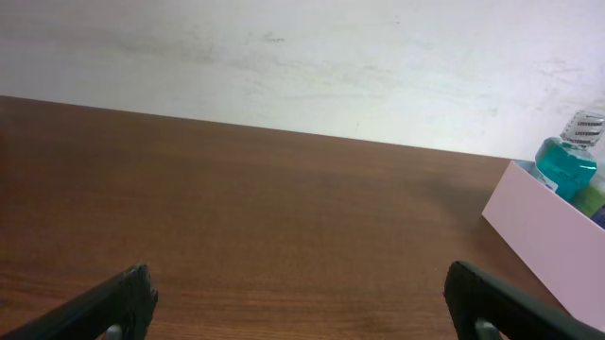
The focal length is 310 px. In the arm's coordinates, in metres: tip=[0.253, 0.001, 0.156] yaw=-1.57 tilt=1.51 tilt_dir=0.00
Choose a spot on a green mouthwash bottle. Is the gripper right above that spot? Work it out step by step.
Green mouthwash bottle: at (563, 170)
Spot straight below the gripper: below the picture
Offset right in the picture: about 0.308 m
Offset up in the picture: about 0.239 m
Picture right, in the arm's axes = (cos(yaw), sin(yaw)) = (cos(-1.57), sin(-1.57)) = (0.001, -1.000)
Picture up, in the arm's axes = (-sin(yaw), cos(yaw)) = (1.000, 0.001)
Move = offset right * picture right + offset up * picture up = 0.308 * (0.001, -1.000) + 0.239 * (1.000, 0.001) = (0.239, -0.308) m
Target = tip + move = (0.253, 0.001) + (0.239, -0.308) = (0.492, -0.307) m
Length of the move = sqrt(0.239^2 + (-0.308)^2) = 0.390 m
Lined up (within 0.02 m)? 0.390 >= 0.02, so no
